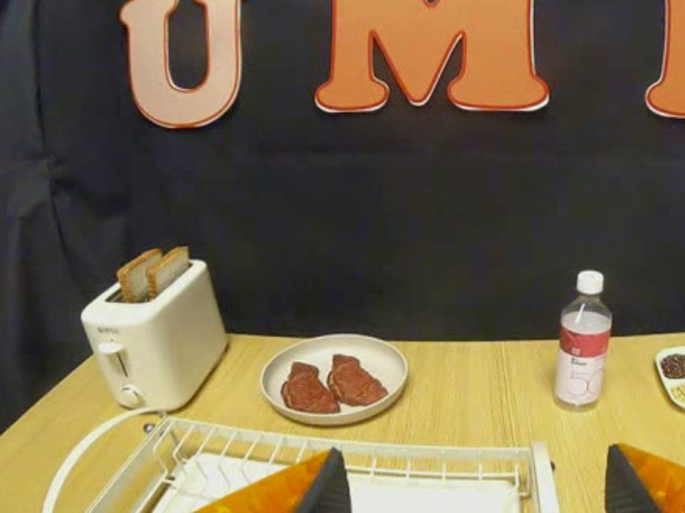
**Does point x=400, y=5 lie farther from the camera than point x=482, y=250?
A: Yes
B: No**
B

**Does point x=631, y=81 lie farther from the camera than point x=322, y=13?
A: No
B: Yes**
A

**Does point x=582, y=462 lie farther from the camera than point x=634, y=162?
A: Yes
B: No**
B

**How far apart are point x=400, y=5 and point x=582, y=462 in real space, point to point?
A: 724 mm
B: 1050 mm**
A

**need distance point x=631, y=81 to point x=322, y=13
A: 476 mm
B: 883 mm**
A

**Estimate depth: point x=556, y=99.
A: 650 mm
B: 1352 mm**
A

